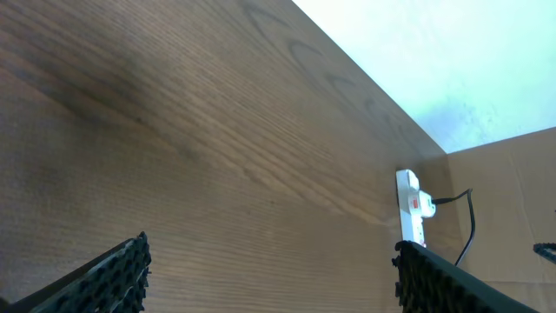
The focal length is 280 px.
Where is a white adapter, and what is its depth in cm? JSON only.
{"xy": [418, 208], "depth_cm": 57.8}
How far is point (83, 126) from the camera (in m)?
0.220
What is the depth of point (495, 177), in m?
0.877
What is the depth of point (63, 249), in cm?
19.4
